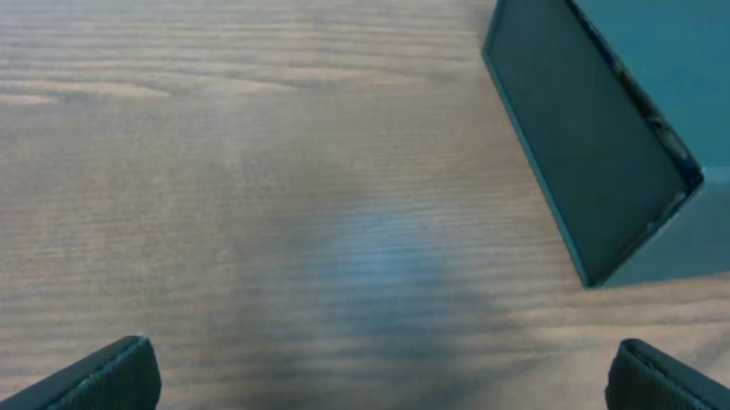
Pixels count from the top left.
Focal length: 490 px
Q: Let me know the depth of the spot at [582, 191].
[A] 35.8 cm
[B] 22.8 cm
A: B
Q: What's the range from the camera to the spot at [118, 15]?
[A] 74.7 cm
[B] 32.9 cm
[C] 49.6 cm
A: B
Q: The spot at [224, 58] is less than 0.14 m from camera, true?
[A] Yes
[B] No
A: B
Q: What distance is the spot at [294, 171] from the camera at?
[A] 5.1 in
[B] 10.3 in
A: B
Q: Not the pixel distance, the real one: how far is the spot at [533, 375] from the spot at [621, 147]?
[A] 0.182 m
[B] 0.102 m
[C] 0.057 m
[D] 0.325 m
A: B
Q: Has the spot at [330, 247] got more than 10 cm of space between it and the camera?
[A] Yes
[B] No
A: A
